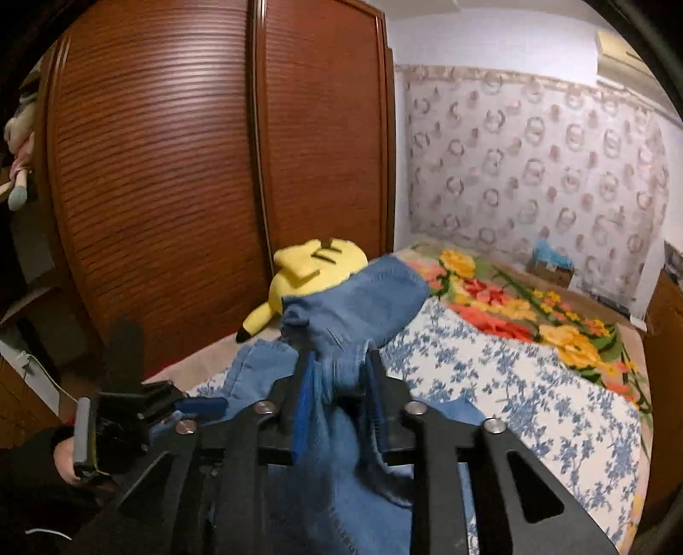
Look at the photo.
Measured from the camera, point (538, 222) is 159cm away.
Weighing point (428, 420) against point (221, 294) for camera distance, the nearer is point (428, 420).
Point (310, 187) appears at a camera distance of 101cm.
Seen from the camera, point (340, 205) lies further off than point (533, 418) by about 86cm.
